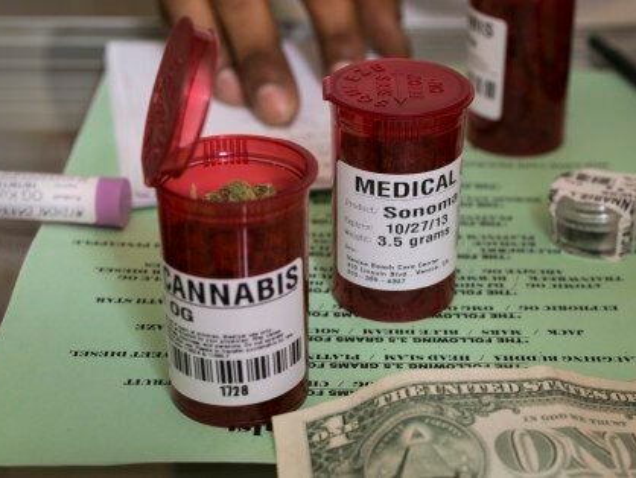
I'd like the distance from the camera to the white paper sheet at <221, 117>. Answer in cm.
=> 61.2 cm
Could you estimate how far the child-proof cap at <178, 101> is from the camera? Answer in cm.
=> 40.4 cm
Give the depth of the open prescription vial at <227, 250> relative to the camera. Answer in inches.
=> 16.5 in
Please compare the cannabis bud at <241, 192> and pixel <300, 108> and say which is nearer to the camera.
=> the cannabis bud at <241, 192>
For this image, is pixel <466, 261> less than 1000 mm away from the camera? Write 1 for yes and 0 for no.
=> 1
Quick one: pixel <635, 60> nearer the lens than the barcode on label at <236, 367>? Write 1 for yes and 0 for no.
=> 0
